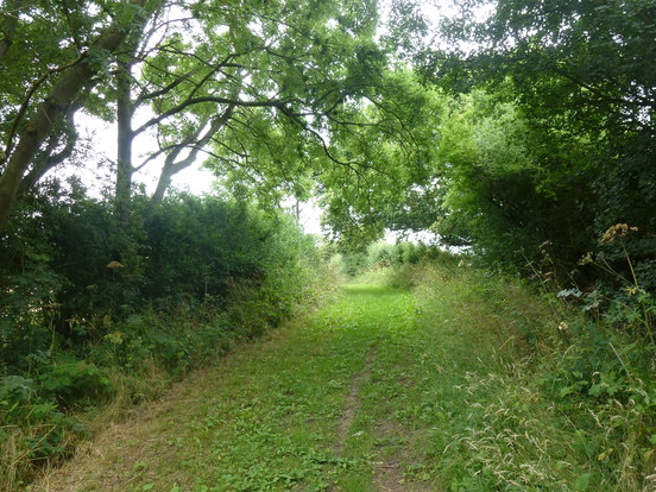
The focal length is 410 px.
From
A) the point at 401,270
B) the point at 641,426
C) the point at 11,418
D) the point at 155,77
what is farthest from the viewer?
the point at 401,270

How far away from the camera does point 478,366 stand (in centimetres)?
510

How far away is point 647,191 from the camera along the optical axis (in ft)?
16.1

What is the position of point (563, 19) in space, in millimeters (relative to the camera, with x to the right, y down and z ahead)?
(3078, -2945, 5259)

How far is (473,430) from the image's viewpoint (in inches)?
136

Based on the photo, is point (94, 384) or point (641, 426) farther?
point (94, 384)

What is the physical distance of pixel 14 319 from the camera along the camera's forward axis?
5.67 metres

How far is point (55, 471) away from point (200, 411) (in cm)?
163

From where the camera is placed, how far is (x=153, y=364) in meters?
6.45

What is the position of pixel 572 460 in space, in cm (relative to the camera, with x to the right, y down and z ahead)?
(175, 154, 282)

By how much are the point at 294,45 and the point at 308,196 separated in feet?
16.5

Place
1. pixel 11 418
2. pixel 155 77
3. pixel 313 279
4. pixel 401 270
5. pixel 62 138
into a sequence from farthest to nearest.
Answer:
pixel 401 270 → pixel 313 279 → pixel 155 77 → pixel 62 138 → pixel 11 418

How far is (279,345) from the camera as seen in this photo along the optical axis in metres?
8.76

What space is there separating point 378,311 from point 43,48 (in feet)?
32.0

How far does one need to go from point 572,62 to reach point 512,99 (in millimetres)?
1078

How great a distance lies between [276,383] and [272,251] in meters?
6.71

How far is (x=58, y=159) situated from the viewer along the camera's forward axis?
23.4 feet

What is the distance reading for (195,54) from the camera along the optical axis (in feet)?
31.9

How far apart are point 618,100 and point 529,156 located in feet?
8.09

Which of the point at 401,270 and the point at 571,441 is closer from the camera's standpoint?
the point at 571,441

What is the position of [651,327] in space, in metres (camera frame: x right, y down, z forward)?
(3.90, 0.98, 4.72)

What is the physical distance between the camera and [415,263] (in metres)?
20.2

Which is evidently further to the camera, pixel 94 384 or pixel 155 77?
pixel 155 77
